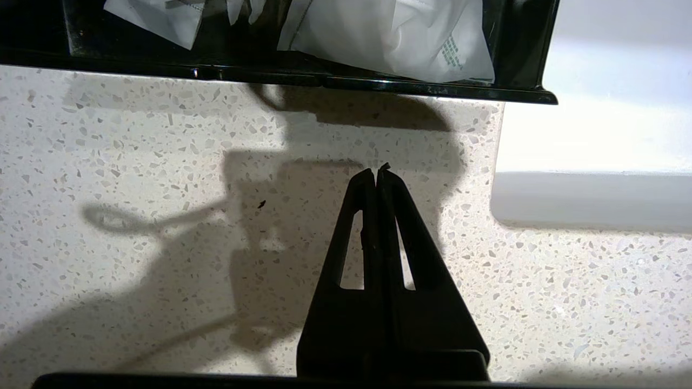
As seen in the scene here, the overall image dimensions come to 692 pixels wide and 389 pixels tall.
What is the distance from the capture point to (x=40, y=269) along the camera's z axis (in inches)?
8.23

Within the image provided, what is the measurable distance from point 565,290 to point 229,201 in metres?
0.205

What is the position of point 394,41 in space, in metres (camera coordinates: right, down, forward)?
(0.019, -0.062, 0.137)

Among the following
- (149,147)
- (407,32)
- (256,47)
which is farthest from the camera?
(149,147)

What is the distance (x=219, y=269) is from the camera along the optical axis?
0.207m

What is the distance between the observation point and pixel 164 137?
187 mm

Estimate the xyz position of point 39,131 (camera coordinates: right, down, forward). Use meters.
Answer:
(-0.163, -0.036, 0.186)

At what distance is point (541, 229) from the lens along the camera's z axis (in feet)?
0.653

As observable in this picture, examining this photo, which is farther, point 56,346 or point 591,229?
point 56,346

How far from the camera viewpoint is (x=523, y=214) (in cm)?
21.3

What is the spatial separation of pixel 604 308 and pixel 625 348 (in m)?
0.034

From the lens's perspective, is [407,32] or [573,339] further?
[573,339]

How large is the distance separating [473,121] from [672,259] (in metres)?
0.147

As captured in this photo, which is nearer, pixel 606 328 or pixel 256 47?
pixel 256 47

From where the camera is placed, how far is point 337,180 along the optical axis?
19.2 centimetres

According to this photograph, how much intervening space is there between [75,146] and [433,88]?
18.8 centimetres

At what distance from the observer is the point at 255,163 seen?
190 mm

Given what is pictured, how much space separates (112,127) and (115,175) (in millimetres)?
26

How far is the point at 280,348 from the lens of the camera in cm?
22.3

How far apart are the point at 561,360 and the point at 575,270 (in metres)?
0.064

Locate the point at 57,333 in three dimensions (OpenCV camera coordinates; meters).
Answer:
(-0.183, 0.086, 0.221)

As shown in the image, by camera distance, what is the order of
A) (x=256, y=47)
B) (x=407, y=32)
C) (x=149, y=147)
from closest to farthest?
(x=407, y=32) < (x=256, y=47) < (x=149, y=147)

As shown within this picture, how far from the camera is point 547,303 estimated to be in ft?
0.691
